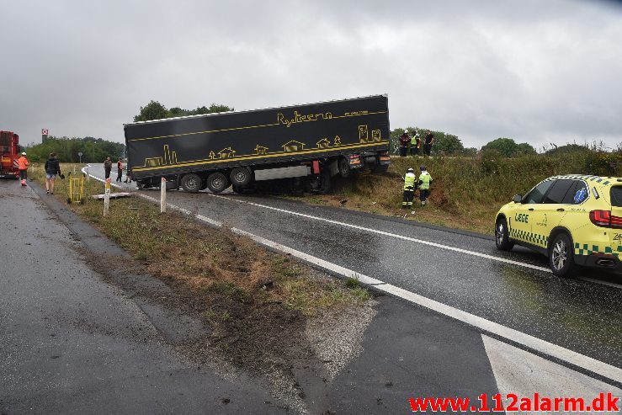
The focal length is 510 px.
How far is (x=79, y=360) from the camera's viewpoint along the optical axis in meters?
4.38

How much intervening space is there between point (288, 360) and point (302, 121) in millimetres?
18337

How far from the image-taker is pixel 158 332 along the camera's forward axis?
512 centimetres

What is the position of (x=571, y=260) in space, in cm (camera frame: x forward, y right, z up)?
(763, 387, -79)

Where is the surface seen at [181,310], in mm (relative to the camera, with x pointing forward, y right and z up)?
(5836, -1473, -1167)

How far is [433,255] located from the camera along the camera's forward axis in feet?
31.1

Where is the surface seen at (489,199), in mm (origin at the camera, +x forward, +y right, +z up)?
(19969, 6939, 295)

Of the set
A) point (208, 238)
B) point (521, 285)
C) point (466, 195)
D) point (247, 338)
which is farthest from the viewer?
point (466, 195)

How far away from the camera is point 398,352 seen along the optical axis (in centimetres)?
463

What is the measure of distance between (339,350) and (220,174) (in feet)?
65.4

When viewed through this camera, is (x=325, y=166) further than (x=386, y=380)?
Yes

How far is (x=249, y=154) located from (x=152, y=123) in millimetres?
4589

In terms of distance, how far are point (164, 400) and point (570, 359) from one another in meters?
3.42

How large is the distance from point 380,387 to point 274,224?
32.2 ft

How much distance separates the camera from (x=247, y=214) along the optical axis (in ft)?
52.1

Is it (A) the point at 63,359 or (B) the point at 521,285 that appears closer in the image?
(A) the point at 63,359

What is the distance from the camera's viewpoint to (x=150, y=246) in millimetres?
9383

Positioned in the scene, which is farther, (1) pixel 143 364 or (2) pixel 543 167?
(2) pixel 543 167

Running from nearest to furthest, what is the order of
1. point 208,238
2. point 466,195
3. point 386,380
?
point 386,380 < point 208,238 < point 466,195

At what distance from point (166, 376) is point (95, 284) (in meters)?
3.31

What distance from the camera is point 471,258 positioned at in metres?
9.30

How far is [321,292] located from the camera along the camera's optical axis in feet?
21.6

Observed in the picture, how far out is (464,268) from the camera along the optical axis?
329 inches
